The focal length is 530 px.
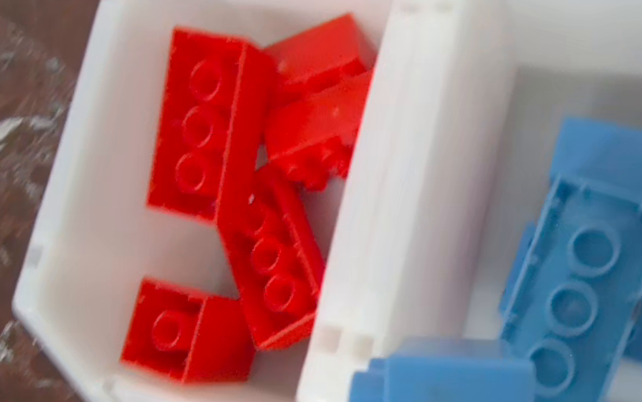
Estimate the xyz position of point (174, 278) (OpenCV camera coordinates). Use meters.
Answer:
(-0.058, 0.031, 0.233)

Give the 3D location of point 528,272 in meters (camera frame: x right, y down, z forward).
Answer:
(0.060, 0.019, 0.145)

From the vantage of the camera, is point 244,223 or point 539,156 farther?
point 244,223

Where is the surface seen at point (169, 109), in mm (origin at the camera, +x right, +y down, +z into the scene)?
(-54, -30, 219)

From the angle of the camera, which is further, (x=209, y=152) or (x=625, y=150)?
(x=209, y=152)

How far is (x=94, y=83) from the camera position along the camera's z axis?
0.205m

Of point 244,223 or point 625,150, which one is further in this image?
point 244,223

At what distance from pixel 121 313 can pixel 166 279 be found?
0.071 feet

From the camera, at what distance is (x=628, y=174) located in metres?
0.153

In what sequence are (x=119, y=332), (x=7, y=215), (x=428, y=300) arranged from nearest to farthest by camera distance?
(x=428, y=300) < (x=119, y=332) < (x=7, y=215)

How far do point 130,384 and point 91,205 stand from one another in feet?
0.204

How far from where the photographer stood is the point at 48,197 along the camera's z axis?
201 millimetres

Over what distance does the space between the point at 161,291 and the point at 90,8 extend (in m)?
0.200

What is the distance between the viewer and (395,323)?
13.4 cm

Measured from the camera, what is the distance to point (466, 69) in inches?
6.04

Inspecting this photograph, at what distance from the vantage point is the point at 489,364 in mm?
63

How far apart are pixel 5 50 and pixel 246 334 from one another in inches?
9.94

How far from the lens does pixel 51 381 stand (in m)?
0.291

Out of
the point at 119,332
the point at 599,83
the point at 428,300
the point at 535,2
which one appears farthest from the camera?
the point at 119,332

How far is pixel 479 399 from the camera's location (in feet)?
0.205

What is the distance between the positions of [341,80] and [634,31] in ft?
0.347

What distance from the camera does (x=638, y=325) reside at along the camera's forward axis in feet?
0.482
